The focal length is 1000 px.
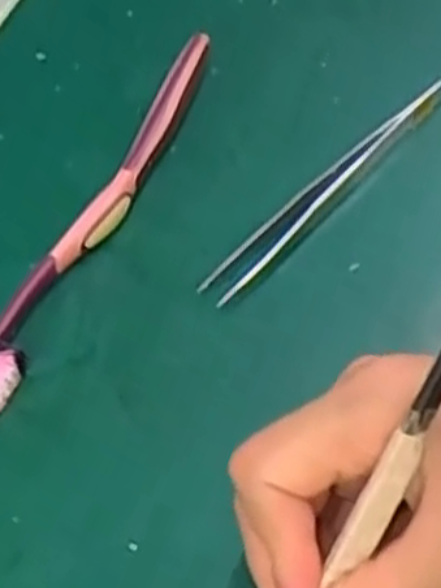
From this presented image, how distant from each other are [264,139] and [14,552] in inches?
6.96

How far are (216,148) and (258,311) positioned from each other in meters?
0.078

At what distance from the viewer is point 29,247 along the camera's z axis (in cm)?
36.3

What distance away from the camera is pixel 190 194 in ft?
1.225

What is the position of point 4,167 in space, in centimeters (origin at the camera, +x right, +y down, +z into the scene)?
(-8.0, -4.7, 38.5)

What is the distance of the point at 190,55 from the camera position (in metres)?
0.393

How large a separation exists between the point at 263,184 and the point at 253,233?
3.1 cm

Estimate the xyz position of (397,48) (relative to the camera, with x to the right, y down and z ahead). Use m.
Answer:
(0.070, -0.097, 0.394)

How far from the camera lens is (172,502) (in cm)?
29.8

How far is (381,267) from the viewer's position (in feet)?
1.122

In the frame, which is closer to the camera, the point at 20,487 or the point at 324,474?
the point at 324,474

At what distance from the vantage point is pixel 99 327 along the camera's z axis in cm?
33.8

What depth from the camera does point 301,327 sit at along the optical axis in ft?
1.086

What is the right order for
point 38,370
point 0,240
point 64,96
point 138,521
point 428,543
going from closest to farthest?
point 428,543
point 138,521
point 38,370
point 0,240
point 64,96

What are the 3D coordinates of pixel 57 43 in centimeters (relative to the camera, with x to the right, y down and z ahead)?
(-6.5, -10.2, 41.8)

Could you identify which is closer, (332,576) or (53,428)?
(332,576)

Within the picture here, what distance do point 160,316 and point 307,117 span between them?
10.6 centimetres

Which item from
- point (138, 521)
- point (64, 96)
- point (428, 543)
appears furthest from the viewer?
point (64, 96)

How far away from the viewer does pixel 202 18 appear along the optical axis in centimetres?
41.7

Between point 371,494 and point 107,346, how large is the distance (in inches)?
4.90

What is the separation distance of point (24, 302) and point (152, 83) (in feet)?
0.371

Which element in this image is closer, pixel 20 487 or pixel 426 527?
pixel 426 527

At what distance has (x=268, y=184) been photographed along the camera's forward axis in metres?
0.369
